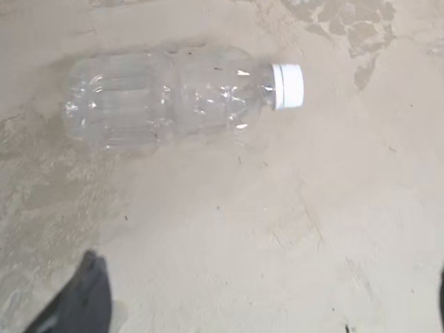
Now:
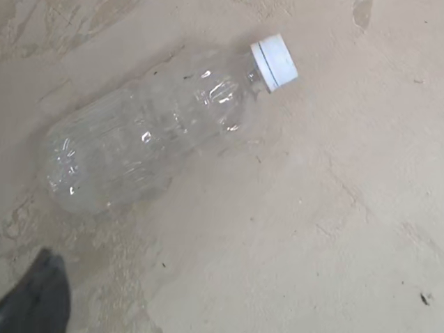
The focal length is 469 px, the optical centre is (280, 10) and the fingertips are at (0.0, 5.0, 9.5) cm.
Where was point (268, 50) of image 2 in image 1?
[287, 74]
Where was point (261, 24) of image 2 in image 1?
[276, 52]
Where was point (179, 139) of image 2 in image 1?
[191, 116]
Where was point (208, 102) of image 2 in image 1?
[227, 95]
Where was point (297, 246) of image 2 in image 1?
[252, 246]
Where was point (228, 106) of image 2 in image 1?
[241, 106]
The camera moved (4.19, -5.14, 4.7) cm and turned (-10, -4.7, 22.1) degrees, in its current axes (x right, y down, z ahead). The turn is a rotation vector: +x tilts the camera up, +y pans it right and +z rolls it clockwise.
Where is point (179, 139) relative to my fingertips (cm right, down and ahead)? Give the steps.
Same point in image 1: (191, 116)
Lens distortion: small
With the camera's turn undone = (191, 116) rotated by (10, 4.7, -22.1) degrees = (261, 51)
Shift in y = 51 - 139 = -88 px
Pixels from centre = 51 - 10 = 41 px
Depth = (focal length * move down - pixels from centre * move ahead) / shift = (469 * (-5.14) - 41 * 4.7) / (-88) = (-2410.66 - 192.7) / (-88) = -2603.36 / (-88) = 29.6 cm
Right of the camera: about -6.3 cm
Down from the camera: about 7.6 cm
Offset = (right, down, depth) - fingertips = (-6.3, 7.6, 29.6) - (0.0, 5.0, 9.5) = (-6.3, 2.6, 20.1) cm
Between the fingers? no
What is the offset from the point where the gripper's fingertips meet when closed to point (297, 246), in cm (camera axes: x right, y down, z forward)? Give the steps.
Same point in image 1: (252, 246)
Lens distortion: small
With the camera's turn undone = (252, 246) rotated by (10, 4.7, -22.1) degrees = (360, 140)
Shift in y = 140 - 246 = -106 px
Pixels from centre = 140 - 10 = 130 px
Depth = (focal length * move down - pixels from centre * move ahead) / shift = (469 * (-5.14) - 130 * 4.7) / (-106) = (-2410.66 - 611) / (-106) = -3021.66 / (-106) = 28.5 cm
Right of the camera: about 1.1 cm
Down from the camera: about 13.5 cm
Offset = (right, down, depth) - fingertips = (1.1, 13.5, 28.5) - (0.0, 5.0, 9.5) = (1.1, 8.5, 19.0) cm
Between the fingers? no
